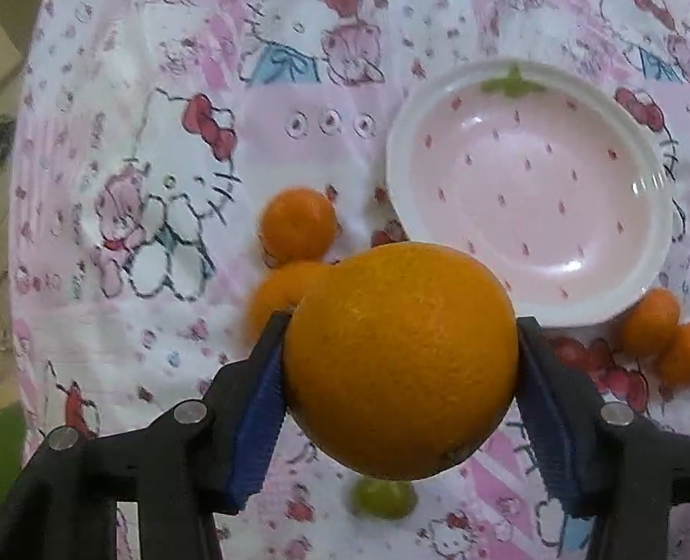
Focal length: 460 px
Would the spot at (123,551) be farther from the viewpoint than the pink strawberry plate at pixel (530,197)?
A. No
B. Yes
A.
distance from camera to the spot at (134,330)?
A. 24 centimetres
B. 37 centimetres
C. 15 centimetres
A.
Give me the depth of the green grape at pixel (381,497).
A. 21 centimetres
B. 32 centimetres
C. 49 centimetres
A.
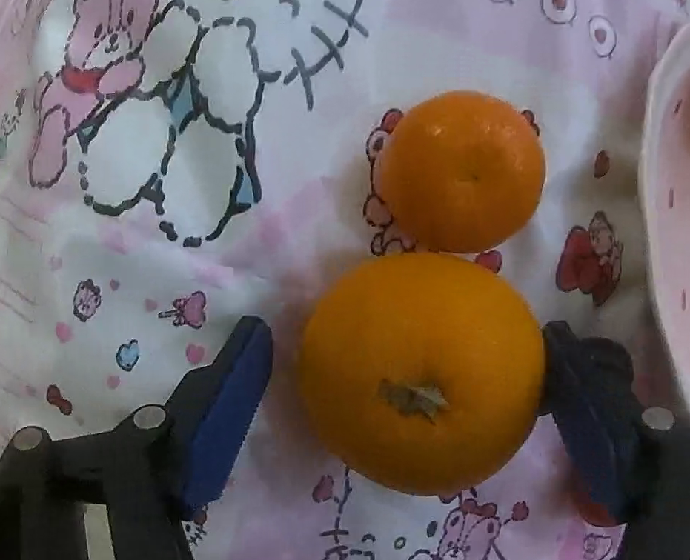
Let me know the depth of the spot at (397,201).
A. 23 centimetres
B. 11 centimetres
B.
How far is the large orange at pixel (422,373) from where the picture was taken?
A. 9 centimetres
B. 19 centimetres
A.
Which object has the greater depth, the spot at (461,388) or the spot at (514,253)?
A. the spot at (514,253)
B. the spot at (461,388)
A.
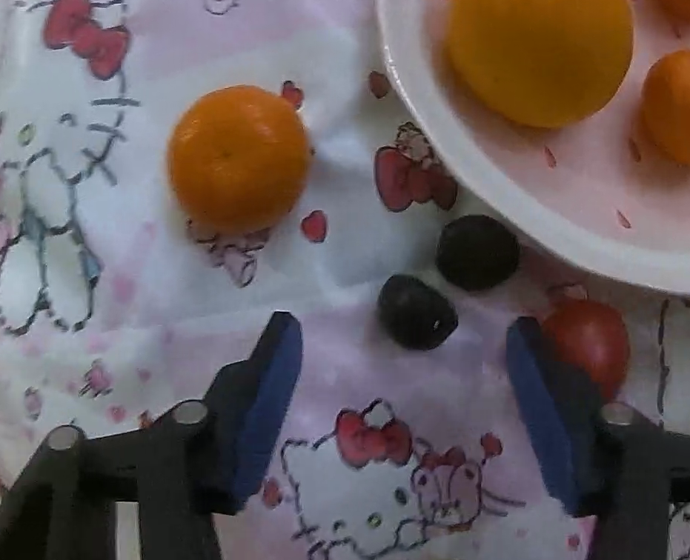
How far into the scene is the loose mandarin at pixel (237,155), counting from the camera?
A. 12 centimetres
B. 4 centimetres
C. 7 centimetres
A.
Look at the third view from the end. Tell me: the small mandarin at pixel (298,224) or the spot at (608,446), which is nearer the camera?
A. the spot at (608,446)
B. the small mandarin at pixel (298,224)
A.
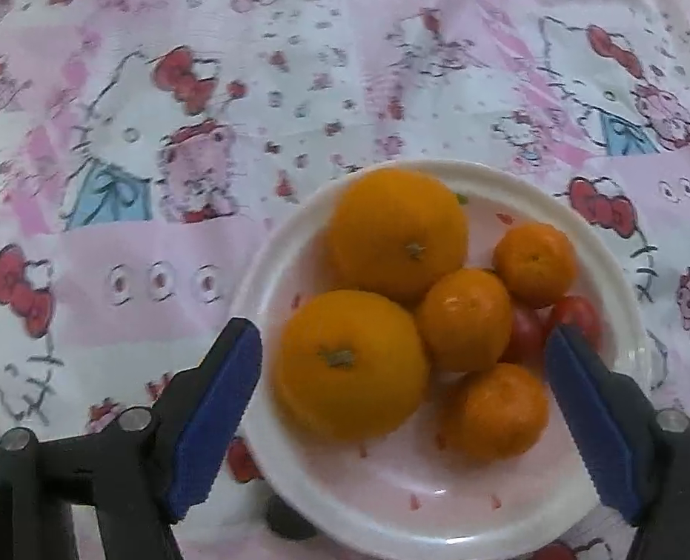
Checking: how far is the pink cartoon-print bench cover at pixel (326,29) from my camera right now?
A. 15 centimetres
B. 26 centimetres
B.
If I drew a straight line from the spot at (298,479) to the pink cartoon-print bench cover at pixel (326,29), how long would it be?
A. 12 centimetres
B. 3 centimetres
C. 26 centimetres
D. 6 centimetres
C.
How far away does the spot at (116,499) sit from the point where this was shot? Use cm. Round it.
6 centimetres
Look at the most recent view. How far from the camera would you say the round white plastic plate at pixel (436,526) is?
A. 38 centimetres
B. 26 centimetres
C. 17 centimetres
C.
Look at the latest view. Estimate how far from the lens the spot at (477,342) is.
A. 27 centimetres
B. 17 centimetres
B.
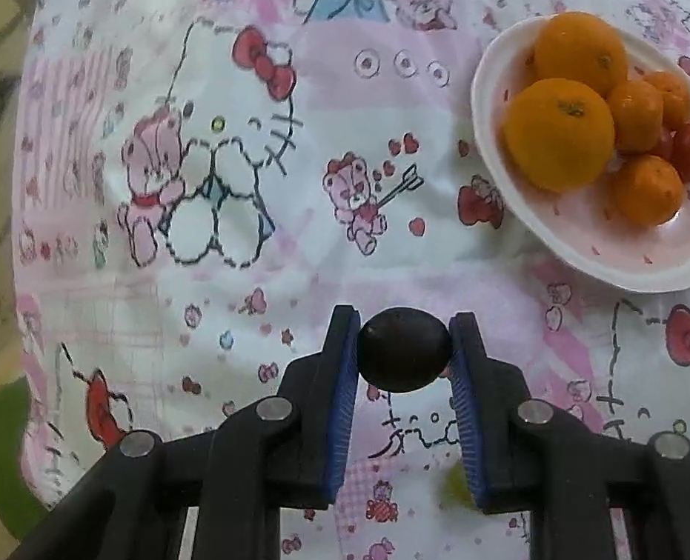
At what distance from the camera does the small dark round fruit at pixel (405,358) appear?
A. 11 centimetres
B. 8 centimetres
A.
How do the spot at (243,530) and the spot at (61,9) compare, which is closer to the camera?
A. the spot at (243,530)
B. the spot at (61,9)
A.
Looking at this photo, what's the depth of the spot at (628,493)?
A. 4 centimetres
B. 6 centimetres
B.
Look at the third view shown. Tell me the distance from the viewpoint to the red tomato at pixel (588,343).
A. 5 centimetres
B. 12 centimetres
B.
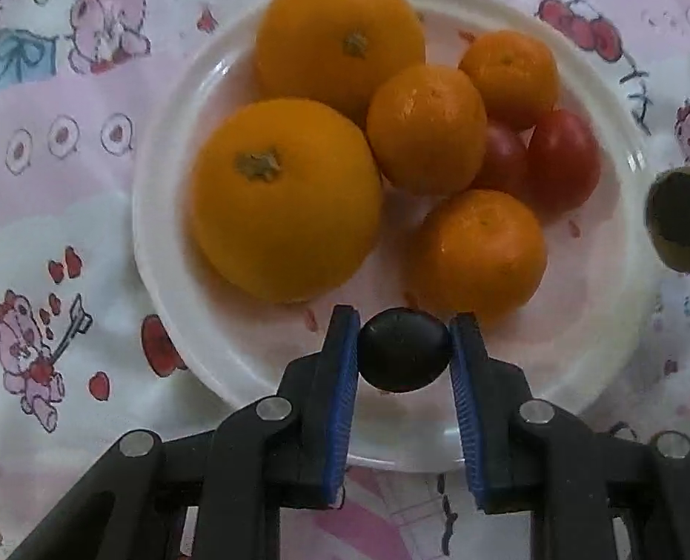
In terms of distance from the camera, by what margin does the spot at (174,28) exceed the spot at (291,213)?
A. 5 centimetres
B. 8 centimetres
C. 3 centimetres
A.
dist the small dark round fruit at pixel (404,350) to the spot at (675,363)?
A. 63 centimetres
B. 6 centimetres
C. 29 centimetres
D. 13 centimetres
D.
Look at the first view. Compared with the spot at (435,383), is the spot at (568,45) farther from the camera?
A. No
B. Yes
B.
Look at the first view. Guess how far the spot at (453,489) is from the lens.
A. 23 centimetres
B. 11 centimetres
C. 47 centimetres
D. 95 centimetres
A.
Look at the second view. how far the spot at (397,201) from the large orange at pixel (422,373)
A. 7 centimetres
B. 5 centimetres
B.
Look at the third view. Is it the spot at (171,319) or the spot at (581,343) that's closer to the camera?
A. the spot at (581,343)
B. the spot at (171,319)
A.
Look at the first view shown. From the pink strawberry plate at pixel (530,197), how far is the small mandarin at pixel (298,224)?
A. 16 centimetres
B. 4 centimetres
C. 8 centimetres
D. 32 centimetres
A.
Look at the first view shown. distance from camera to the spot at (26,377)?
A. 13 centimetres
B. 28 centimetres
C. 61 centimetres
B.
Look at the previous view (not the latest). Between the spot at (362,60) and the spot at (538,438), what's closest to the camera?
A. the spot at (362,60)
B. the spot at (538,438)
B.
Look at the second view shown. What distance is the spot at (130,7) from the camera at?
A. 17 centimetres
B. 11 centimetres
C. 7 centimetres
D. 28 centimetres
B.
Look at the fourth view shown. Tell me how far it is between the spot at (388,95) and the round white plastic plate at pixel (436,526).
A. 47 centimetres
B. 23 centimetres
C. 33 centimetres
B.
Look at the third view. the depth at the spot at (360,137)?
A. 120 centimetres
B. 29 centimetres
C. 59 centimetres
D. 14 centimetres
D.
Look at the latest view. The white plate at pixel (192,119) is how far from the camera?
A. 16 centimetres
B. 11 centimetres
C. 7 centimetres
A.
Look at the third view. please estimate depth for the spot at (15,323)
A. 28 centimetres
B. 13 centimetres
B.
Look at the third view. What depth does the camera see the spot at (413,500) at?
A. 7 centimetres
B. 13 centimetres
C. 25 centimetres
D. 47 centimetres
B.
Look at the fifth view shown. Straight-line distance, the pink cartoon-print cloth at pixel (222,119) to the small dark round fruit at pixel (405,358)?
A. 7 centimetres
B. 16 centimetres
B.
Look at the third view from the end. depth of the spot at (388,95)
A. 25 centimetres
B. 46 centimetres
A.
